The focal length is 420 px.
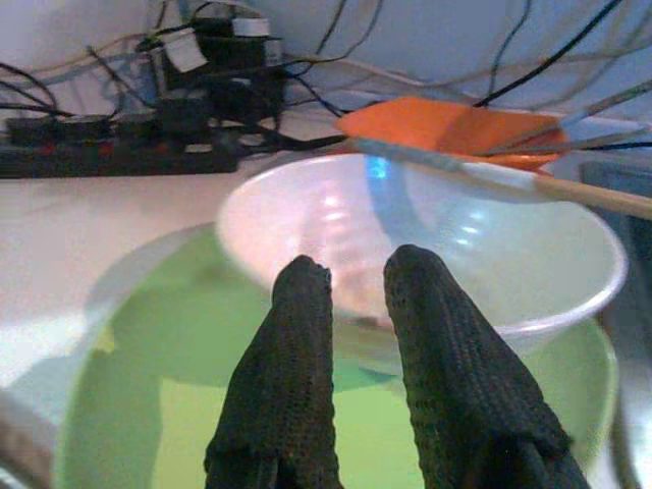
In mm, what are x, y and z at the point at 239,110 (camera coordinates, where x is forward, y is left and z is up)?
(539, 118, 178)

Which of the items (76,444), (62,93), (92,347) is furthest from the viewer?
(62,93)

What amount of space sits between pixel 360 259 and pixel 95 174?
0.317m

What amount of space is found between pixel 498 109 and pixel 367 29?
7.96 inches

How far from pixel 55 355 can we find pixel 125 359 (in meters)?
0.052

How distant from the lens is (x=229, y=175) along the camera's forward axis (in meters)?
0.417

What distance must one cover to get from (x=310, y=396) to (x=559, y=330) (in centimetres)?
8.9

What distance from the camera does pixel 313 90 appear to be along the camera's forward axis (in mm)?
596

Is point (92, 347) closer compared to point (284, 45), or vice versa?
point (92, 347)

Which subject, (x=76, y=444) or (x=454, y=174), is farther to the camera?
(x=454, y=174)

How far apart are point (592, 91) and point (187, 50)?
48.7cm

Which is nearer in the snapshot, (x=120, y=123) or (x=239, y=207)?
(x=239, y=207)

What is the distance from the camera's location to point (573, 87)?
0.459m

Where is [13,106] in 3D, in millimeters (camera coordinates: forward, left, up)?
(436, 338, 149)

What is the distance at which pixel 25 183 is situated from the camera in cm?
39.1

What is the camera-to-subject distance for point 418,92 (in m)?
0.538

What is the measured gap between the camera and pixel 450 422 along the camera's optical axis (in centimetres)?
5.9

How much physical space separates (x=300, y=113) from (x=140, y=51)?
0.745 feet

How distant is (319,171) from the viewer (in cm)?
23.2

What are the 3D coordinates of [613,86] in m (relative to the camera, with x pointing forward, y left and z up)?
(0.445, -0.312, 0.174)

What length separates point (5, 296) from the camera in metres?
0.245

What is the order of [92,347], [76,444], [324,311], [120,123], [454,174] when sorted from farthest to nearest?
[120,123], [454,174], [92,347], [76,444], [324,311]

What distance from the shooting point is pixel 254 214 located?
0.667ft
